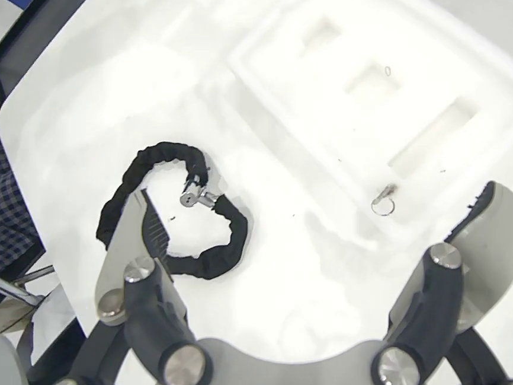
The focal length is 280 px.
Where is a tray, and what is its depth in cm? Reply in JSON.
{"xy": [290, 20], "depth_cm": 34.3}
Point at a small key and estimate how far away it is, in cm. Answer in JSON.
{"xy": [382, 199], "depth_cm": 26.9}
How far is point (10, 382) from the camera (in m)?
0.36
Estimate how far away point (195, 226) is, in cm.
36.2
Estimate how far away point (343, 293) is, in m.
0.29
